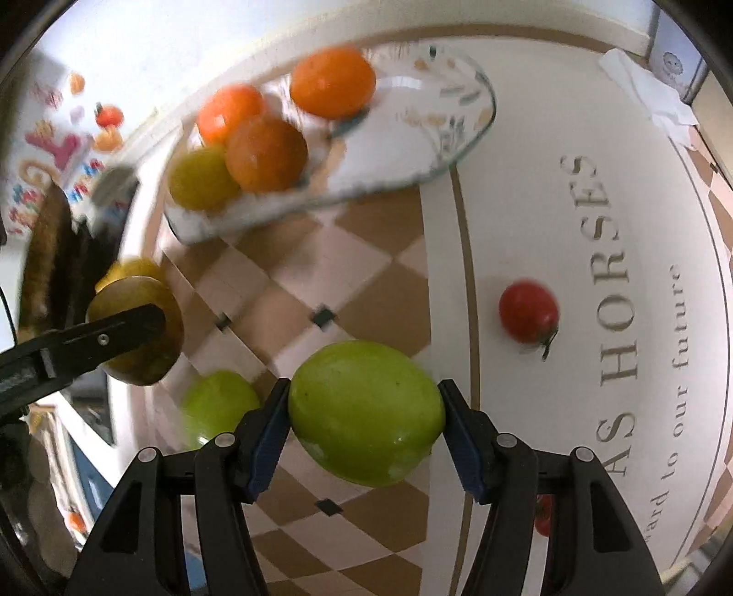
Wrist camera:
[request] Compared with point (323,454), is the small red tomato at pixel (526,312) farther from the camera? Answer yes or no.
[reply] Yes
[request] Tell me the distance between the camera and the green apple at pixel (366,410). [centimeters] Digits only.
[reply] 8.0
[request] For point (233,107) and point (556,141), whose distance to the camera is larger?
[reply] point (233,107)
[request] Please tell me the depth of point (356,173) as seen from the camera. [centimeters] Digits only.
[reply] 16.1
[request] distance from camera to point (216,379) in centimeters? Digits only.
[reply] 14.1
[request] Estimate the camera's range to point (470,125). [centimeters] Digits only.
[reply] 13.0
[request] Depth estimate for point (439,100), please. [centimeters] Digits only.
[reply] 15.1
